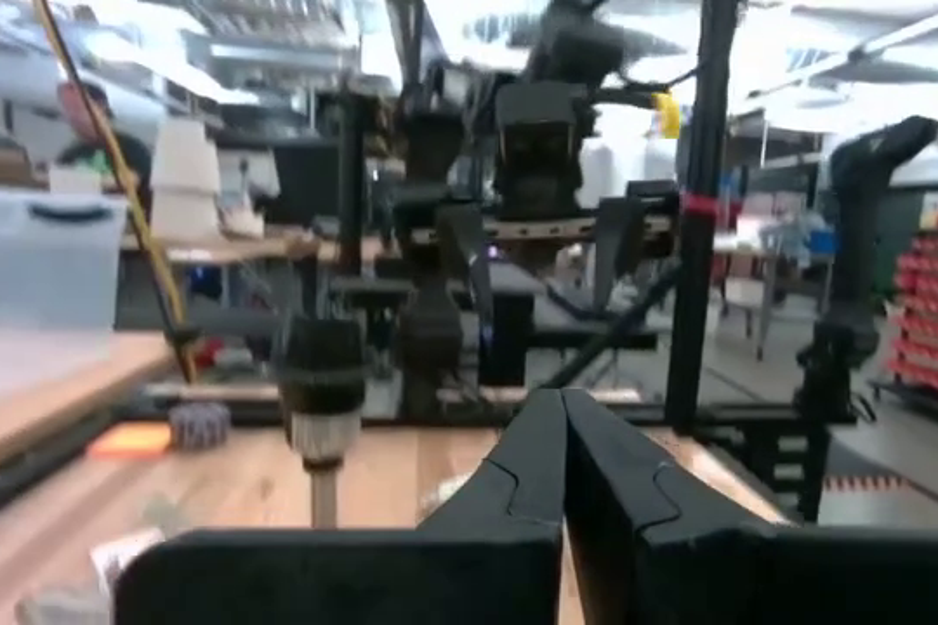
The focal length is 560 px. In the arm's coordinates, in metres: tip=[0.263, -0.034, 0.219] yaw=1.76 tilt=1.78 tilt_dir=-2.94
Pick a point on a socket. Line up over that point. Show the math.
Socket: at (323, 403)
Going straight down, the gripper lands: below the picture
Error right in the picture ~ -0.093 m
Error up in the picture ~ 0.127 m
Picture right, in the arm's axes = (cos(yaw), sin(yaw)) = (cos(1.76), sin(1.76)) = (-0.188, 0.982)
Picture up, in the arm's axes = (-sin(yaw), cos(yaw)) = (-0.982, -0.188)
Move = error right * picture right + error up * picture up = -0.093 * (-0.188, 0.982) + 0.127 * (-0.982, -0.188) = (-0.107, -0.115) m
Goal = tip + move = (0.263, -0.034) + (-0.107, -0.115) = (0.156, -0.149) m
Length of the move = sqrt((-0.107)**2 + (-0.115)**2) = 0.157 m
Lined up before moving (within 0.02 m)? 0.157 >= 0.02, so no
